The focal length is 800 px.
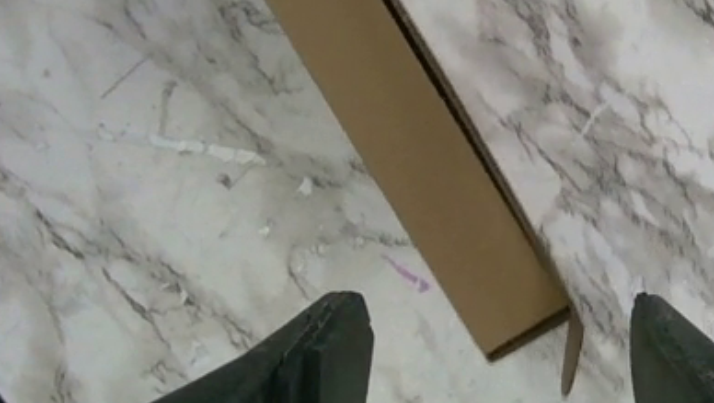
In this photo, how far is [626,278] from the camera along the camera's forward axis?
35.4 centimetres

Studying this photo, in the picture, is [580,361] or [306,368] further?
[580,361]

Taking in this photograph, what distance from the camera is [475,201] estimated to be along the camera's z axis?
0.767 feet

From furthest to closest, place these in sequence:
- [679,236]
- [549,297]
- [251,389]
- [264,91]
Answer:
[264,91]
[679,236]
[549,297]
[251,389]

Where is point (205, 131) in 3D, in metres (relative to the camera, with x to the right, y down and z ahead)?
(-0.067, -0.032, 0.389)

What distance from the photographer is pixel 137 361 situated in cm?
40.1

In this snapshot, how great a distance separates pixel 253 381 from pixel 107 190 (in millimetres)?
314

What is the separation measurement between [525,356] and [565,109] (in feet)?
0.38

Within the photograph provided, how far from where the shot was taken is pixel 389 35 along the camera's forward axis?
236 mm

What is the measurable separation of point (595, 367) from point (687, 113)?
12.6 cm

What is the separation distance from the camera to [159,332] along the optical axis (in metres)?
0.40

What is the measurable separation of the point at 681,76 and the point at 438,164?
0.17 metres

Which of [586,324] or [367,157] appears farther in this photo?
[586,324]

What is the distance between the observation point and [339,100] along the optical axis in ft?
0.79

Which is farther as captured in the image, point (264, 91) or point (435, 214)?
point (264, 91)

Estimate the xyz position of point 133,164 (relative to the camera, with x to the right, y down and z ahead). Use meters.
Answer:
(-0.100, -0.017, 0.397)

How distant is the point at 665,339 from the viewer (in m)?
0.11

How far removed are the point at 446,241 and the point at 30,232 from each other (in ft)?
0.80

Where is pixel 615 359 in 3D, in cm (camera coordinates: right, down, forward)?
(12.0, 7.4, 35.7)

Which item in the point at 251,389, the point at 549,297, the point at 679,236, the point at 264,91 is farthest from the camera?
the point at 264,91

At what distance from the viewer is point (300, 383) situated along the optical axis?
107 mm

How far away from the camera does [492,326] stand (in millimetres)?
236

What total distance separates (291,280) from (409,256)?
56mm
